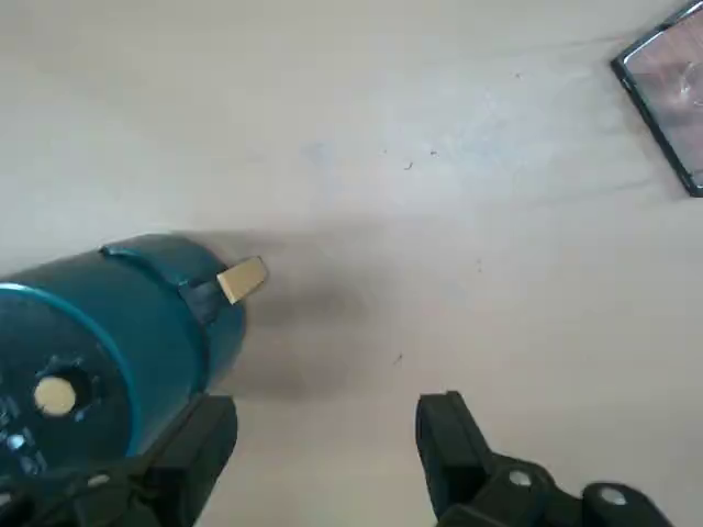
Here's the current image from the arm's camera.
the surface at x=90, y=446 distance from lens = 36 cm
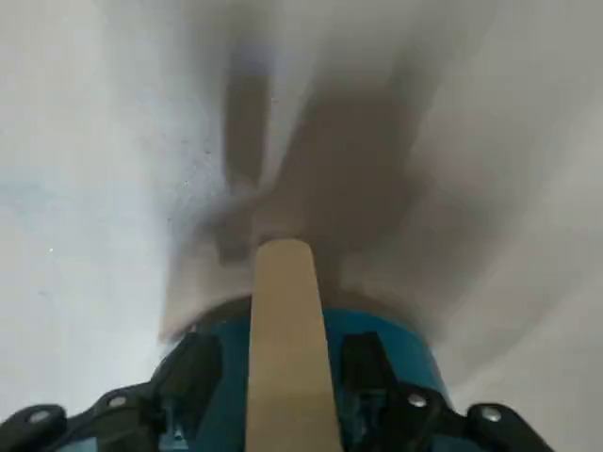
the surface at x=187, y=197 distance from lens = 19 cm
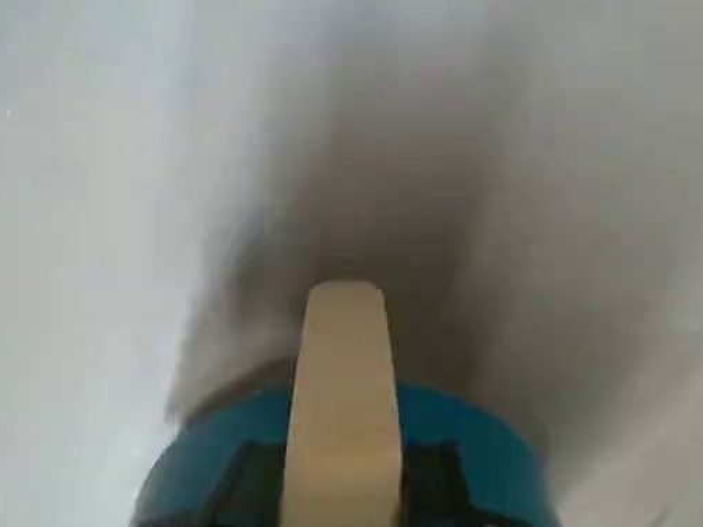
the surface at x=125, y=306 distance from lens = 26 cm
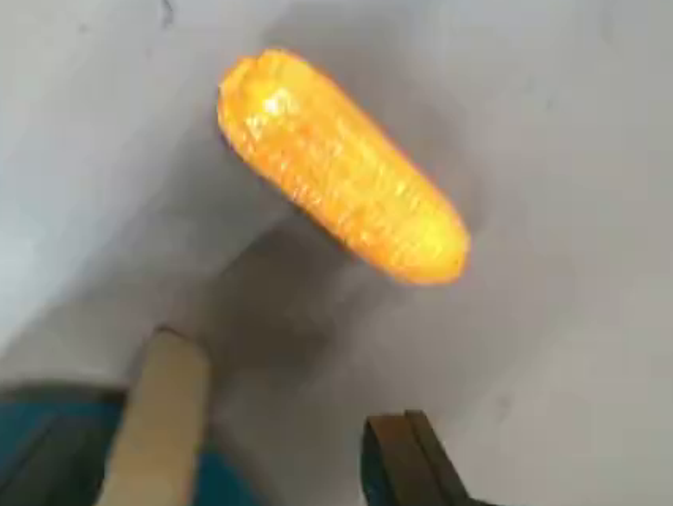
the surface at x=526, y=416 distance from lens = 35 cm
